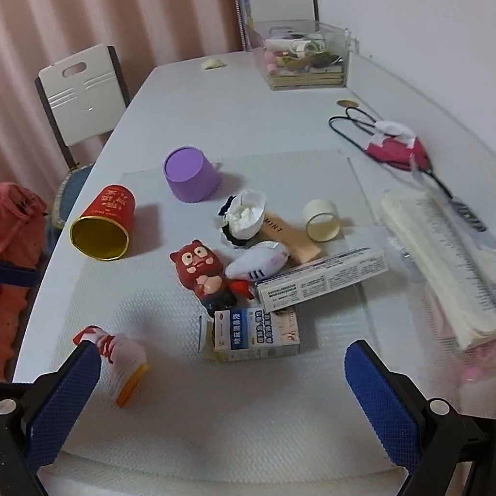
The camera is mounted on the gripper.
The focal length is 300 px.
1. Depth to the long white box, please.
22.7 centimetres
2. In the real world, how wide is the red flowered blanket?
I can't spot any red flowered blanket.
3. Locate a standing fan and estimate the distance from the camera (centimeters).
No standing fan in view, so I can't say.
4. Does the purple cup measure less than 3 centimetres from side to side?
No
